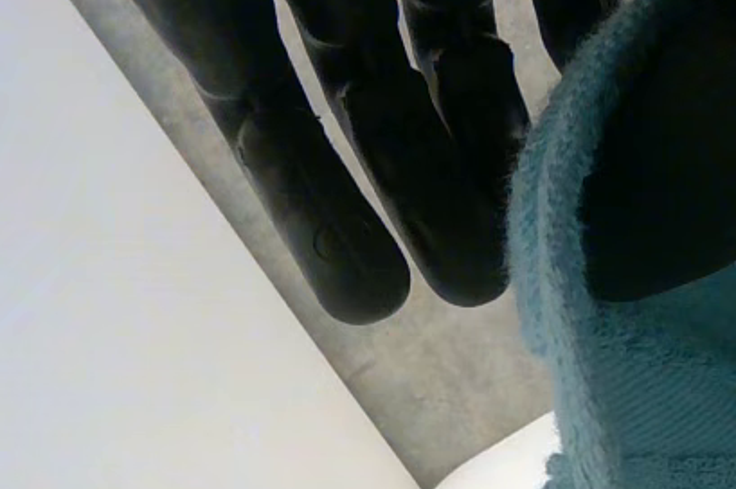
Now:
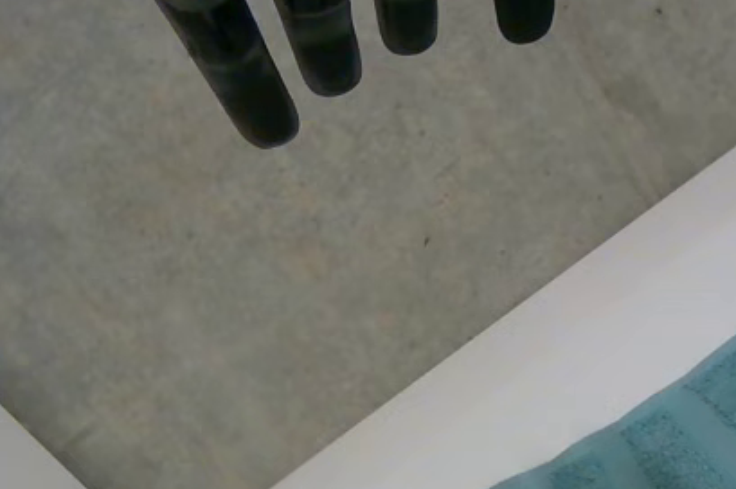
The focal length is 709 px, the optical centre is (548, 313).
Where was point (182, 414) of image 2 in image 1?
[444, 359]
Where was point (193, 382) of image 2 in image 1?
[455, 331]
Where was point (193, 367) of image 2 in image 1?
[456, 319]
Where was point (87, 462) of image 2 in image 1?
[366, 392]
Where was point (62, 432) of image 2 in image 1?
[349, 364]
